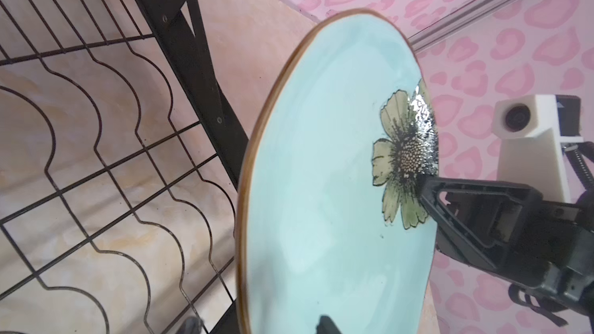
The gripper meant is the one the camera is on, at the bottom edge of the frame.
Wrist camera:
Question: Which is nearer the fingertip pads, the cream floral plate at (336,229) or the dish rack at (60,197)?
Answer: cream floral plate

